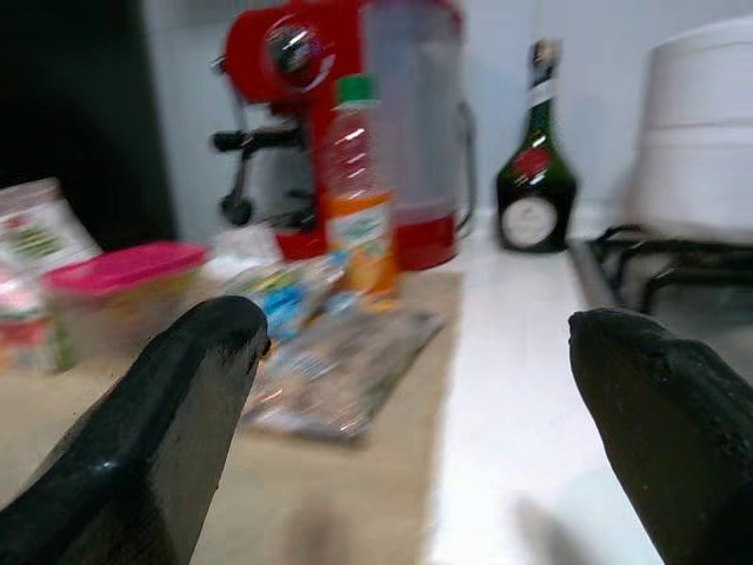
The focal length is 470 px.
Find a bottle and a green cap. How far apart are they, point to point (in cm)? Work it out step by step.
Bottle: pixel (359, 197), depth ~ 36.3 cm
Green cap: pixel (354, 87), depth ~ 36.1 cm
Difference in the image plane ~ 8.4 cm
Depth difference = 36.3 - 36.1 = 0.2 cm
Distance = sqrt(difference in the image plane**2 + depth difference**2) = sqrt(8.4**2 + 0.2**2) = 8.4 cm
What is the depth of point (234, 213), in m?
0.59
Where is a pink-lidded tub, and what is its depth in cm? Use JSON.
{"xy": [115, 299], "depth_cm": 27.2}
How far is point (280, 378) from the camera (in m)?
0.23
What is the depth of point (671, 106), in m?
0.41
